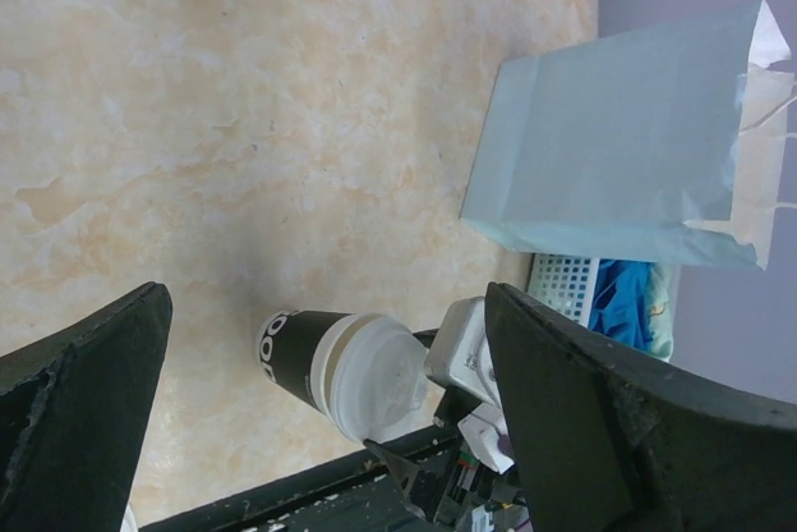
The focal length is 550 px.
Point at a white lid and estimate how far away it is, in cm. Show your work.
Location: (378, 379)
Edge pixels: (368, 438), (393, 319)
Apparent size = √((393 - 368)² + (438 - 319)²) = 122 px
Physical size ≈ 8.3 cm
Distance from the camera = focal length × physical size / apparent size = 550 × 8.3 / 122 = 37.4 cm
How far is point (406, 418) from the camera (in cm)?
39.8
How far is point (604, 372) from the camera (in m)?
0.086
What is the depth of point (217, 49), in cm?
44.4
